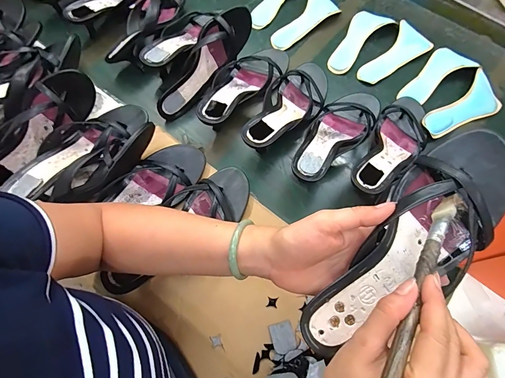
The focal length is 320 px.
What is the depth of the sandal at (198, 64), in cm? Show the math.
Edges: (244, 6), (167, 121)
Actual size ≈ 24.9 cm
Size in the image = sqrt((244 - 167)^2 + (121 - 6)^2) = 138 px
Depth = focal length * actual size / size in the image = 320 * 24.9 / 138 = 57.7 cm
